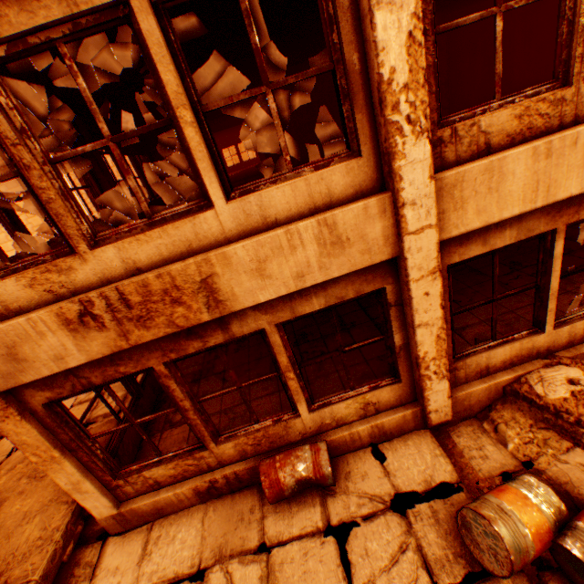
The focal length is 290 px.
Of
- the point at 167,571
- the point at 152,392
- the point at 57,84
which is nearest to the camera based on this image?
the point at 167,571

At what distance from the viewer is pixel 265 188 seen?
9.34 ft

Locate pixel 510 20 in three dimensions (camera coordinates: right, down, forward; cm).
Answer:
(670, -832, 895)

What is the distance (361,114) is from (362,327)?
4.34 m

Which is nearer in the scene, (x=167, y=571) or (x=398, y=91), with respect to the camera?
(x=398, y=91)

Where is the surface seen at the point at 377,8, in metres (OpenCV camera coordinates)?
(0.64, -2.13, 2.20)

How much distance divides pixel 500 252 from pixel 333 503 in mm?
6778

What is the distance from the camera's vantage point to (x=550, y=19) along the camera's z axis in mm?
9102

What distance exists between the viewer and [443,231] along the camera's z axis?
3.11 m

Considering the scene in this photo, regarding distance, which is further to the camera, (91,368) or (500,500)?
(91,368)

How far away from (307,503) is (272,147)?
11422mm

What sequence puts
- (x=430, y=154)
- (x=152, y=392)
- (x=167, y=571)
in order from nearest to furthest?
(x=430, y=154) < (x=167, y=571) < (x=152, y=392)

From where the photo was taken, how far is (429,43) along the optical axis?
2.50 metres

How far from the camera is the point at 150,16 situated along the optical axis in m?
2.18

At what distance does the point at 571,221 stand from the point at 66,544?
307 inches

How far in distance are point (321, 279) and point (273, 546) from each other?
332 centimetres

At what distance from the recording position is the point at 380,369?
5.03 m

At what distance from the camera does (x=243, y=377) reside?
591 cm

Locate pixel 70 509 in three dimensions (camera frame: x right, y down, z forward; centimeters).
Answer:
(-329, 324, 435)

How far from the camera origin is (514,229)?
3.37 metres

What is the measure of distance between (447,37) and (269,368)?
11.1 m

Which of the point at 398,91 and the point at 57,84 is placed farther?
the point at 57,84

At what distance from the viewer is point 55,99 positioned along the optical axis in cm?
523
